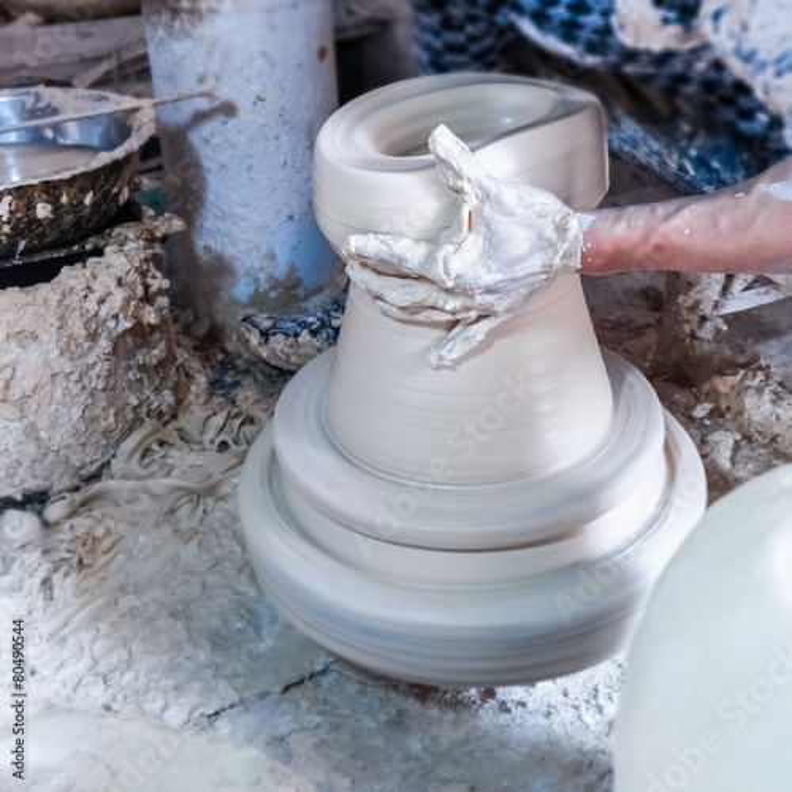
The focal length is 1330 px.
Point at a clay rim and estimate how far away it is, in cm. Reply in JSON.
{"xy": [428, 87], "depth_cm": 103.5}
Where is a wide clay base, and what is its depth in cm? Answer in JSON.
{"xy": [471, 585], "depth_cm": 94.4}
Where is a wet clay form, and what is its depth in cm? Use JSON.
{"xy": [469, 445], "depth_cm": 95.1}
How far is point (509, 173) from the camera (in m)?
0.913
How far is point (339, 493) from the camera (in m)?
0.963
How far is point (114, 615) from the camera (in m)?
1.114
